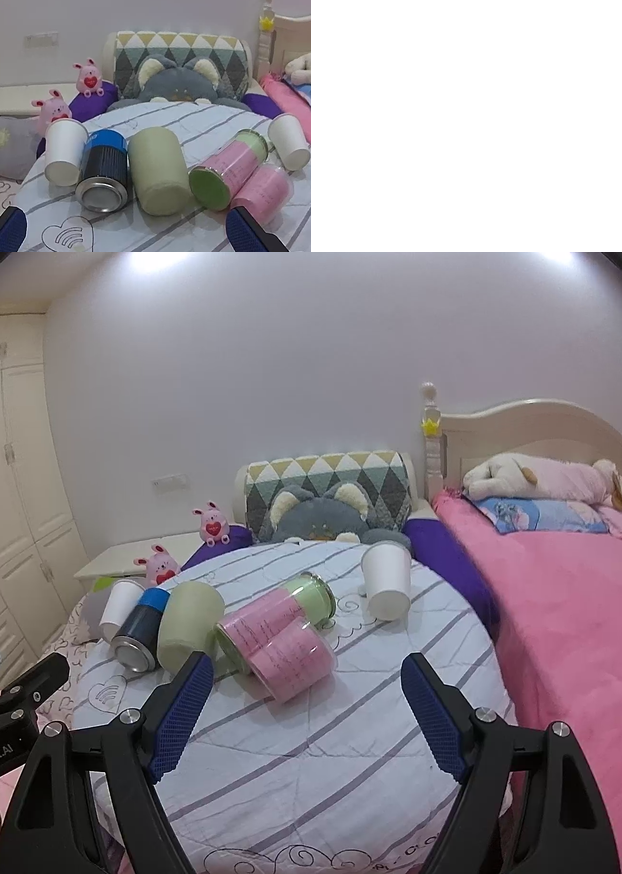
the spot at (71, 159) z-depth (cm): 30.1
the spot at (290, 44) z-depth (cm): 116.5
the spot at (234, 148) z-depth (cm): 31.4
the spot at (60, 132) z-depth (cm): 33.2
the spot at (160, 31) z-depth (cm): 123.3
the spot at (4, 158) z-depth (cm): 89.4
